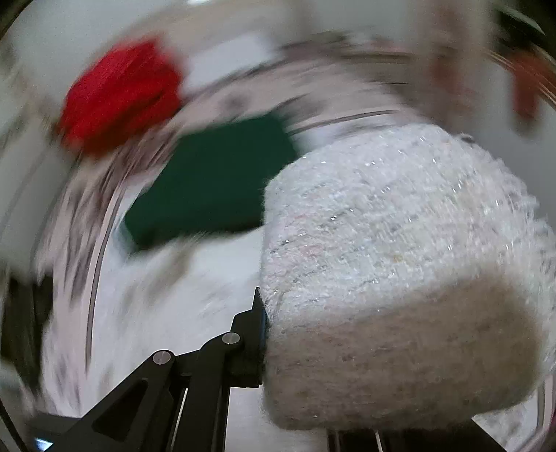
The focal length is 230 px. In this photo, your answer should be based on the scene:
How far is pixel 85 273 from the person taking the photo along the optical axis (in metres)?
0.229

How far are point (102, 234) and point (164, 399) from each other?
31.7 centimetres

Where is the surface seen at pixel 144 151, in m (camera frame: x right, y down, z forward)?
(-0.258, -0.148, 0.372)

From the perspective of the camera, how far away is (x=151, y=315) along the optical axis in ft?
0.604

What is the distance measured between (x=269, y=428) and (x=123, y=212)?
32.2 centimetres

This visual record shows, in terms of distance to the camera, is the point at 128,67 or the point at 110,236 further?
the point at 128,67

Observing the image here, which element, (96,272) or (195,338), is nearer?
(195,338)

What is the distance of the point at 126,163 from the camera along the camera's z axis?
365 mm

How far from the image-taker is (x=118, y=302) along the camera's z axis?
197 mm

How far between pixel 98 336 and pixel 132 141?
1.408ft

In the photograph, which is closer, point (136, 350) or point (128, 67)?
point (136, 350)

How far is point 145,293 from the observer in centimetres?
19.9

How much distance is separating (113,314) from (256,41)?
99.4 centimetres

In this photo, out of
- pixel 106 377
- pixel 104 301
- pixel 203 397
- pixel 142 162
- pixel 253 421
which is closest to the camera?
pixel 203 397

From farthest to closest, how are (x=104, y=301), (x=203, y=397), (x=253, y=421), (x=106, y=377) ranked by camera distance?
(x=104, y=301)
(x=106, y=377)
(x=253, y=421)
(x=203, y=397)

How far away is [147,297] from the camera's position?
7.75 inches

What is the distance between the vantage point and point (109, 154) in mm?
427

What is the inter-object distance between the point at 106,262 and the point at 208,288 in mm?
174

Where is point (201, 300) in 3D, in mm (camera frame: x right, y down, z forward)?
(-65, 62, 176)

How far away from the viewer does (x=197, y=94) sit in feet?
1.639

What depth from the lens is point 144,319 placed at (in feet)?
0.600

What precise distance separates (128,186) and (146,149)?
104 mm

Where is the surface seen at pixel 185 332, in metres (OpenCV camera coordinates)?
(-0.077, 0.089, 0.164)
